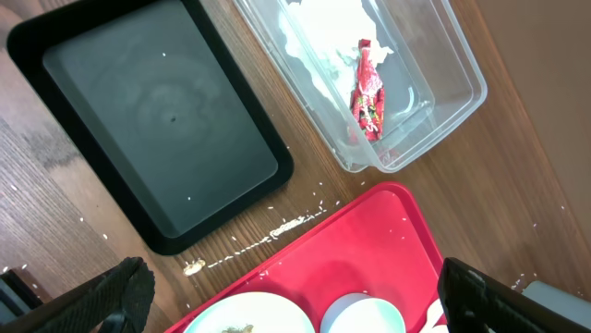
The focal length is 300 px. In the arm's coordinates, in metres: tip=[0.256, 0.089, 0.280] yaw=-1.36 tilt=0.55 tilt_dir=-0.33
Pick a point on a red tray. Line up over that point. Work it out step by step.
Red tray: pixel (369, 250)
Where the gripper would land: (224, 194)
Gap right in the image ≈ 0.208 m
Gap up in the image ≈ -0.083 m
Image right, in the arm's axes = (cos(yaw), sin(yaw)) = (cos(-1.36), sin(-1.36)) = (0.209, -0.978)
Image up, in the arm's axes = (-sin(yaw), cos(yaw)) = (0.978, 0.209)
Move = gap right × image right + gap up × image up = 0.208 × (0.209, -0.978) + (-0.083) × (0.978, 0.209) = (-0.038, -0.221) m
New position = tip + move = (0.256, 0.089) + (-0.038, -0.221) = (0.218, -0.132) m
Length of the move = √((-0.038)² + (-0.221)²) = 0.224 m
Lined up before the move (within 0.02 m)? 0.224 ≥ 0.02, so no
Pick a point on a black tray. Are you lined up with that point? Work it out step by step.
Black tray: pixel (157, 120)
Where the gripper would land: (224, 194)
Gap right in the image ≈ -0.078 m
Gap up in the image ≈ 0.088 m
Image right, in the arm's axes = (cos(yaw), sin(yaw)) = (cos(-1.36), sin(-1.36)) = (0.209, -0.978)
Image up, in the arm's axes = (-sin(yaw), cos(yaw)) = (0.978, 0.209)
Move = gap right × image right + gap up × image up = -0.078 × (0.209, -0.978) + 0.088 × (0.978, 0.209) = (0.070, 0.095) m
New position = tip + move = (0.256, 0.089) + (0.070, 0.095) = (0.326, 0.184) m
Length of the move = √(0.070² + 0.095²) = 0.118 m
Lined up (within 0.02 m)? 0.118 ≥ 0.02, so no
